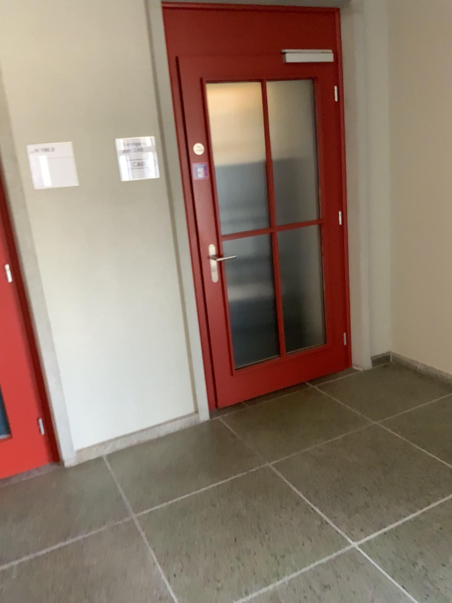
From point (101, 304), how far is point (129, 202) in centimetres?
57

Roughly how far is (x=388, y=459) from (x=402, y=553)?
0.63 metres

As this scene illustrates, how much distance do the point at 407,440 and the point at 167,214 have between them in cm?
180

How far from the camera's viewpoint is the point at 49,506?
2455mm

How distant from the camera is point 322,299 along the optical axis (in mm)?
3617

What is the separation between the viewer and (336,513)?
7.27 feet

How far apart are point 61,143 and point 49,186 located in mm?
218

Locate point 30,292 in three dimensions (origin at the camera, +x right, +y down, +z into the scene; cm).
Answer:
(-100, -1, 260)

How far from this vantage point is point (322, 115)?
325 cm

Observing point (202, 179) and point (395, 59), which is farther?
point (395, 59)

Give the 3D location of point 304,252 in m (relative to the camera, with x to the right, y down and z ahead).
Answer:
(0.59, -0.32, 3.82)

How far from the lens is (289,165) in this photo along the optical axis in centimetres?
356

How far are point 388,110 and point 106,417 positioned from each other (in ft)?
8.68

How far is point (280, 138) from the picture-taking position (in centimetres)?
335

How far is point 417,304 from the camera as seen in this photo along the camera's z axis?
347 cm

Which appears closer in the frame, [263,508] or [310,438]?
[263,508]

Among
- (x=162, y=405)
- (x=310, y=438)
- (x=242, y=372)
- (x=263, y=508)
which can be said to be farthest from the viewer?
(x=242, y=372)

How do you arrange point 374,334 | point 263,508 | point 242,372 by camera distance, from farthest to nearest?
point 374,334 > point 242,372 > point 263,508

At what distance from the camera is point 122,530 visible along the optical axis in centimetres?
225

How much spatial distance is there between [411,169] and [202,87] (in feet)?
4.74

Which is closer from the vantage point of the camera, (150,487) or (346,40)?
(150,487)

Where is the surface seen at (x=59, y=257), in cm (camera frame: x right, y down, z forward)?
(-86, -20, 262)

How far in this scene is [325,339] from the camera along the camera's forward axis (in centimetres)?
364
